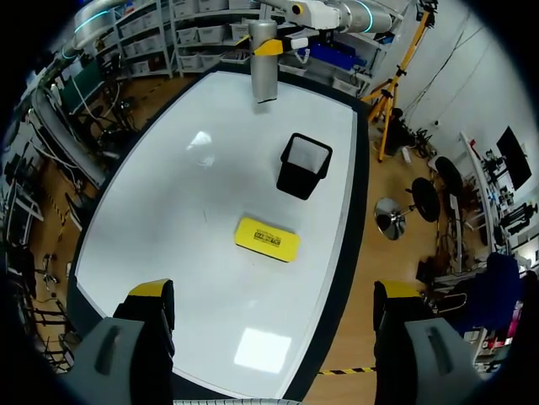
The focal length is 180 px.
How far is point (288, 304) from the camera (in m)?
0.286
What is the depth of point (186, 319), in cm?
25.0
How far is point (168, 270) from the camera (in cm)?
28.0
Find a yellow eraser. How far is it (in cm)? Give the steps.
Pixel: (278, 244)
Edge pixels: (236, 229), (297, 250)
Span in the image = sqrt((297 - 236)^2 + (250 - 229)^2) = 65 px
Actual span: about 11.1 cm
Depth = focal length * actual span / span in the image = 180 * 11.1 / 65 = 30.7 cm
